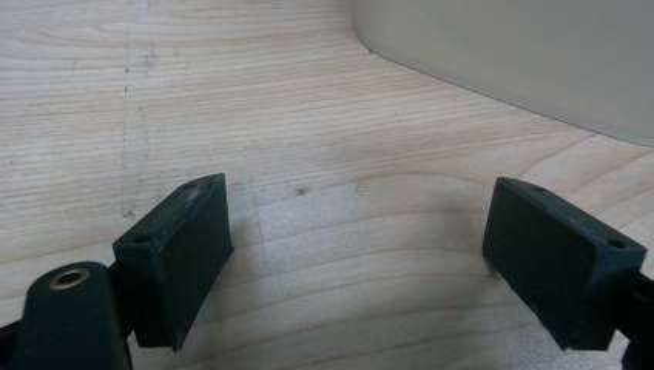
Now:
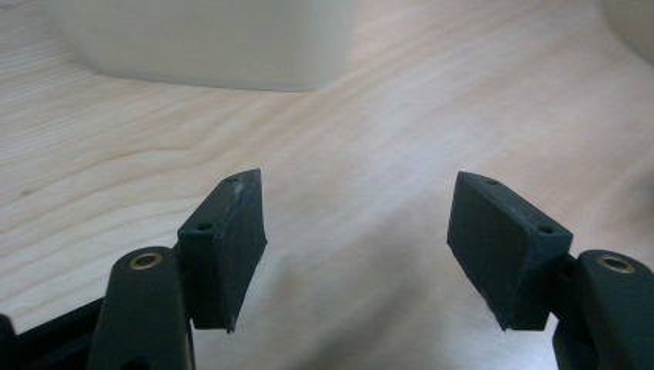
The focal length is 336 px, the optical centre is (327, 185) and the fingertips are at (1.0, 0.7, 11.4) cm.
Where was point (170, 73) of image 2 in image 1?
[476, 77]
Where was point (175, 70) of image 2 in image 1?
[486, 76]
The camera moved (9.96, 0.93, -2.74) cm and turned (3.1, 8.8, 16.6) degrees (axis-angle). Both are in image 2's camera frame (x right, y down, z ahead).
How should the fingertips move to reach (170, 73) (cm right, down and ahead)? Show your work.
Match in image 1: (476, 77)
Lens distortion: small
With the camera's turn undone = (476, 77) rotated by (-3.1, -8.8, -16.6) degrees = (385, 73)
Shift in x = 385 - 170 = 215 px
Pixels from centre = 385 - 327 = 58 px
Depth = (focal length * move right - pixels from centre * move ahead) / shift = (336 * 9.96 - 58 * (-2.74)) / 215 = (3346.56 - (-158.92)) / 215 = 3505.48 / 215 = 16.3 cm
Right of the camera = (x - centre x) * depth / focal length = (170 - 327) * 16.3 / 336 = -7.6 cm
Down from the camera = (y - centre y) * depth / focal length = (73 - 185) * 16.3 / 336 = -5.4 cm
From the fingertips = (right, down, depth) - fingertips = (-7.6, -5.4, 16.3) - (1.0, 0.7, 11.4) = (-8.6, -6.1, 4.9) cm
Would the fingertips close on that exact spot? no
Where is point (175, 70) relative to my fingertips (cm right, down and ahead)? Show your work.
Match in image 1: (486, 76)
Lens distortion: small
With the camera's turn undone = (486, 76) rotated by (-3.1, -8.8, -16.6) degrees = (393, 70)
Shift in x = 393 - 175 = 218 px
Pixels from centre = 393 - 327 = 66 px
Depth = (focal length * move right - pixels from centre * move ahead) / shift = (336 * 9.96 - 66 * (-2.74)) / 218 = (3346.56 - (-180.84)) / 218 = 3527.4 / 218 = 16.2 cm
Right of the camera = (x - centre x) * depth / focal length = (175 - 327) * 16.2 / 336 = -7.3 cm
Down from the camera = (y - centre y) * depth / focal length = (70 - 185) * 16.2 / 336 = -5.5 cm
From the fingertips = (right, down, depth) - fingertips = (-7.3, -5.5, 16.2) - (1.0, 0.7, 11.4) = (-8.3, -6.2, 4.8) cm
Would the fingertips close on that exact spot? no
